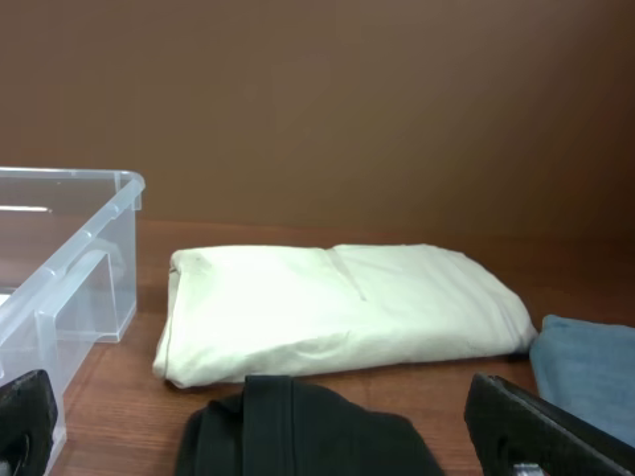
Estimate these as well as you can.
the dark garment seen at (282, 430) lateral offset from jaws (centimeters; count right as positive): 0.6
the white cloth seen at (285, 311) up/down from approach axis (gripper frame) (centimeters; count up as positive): -14.1
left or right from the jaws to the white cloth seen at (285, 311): right
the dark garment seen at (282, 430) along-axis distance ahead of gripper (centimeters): 10.8
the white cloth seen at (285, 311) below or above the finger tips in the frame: above
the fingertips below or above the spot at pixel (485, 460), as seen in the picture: above
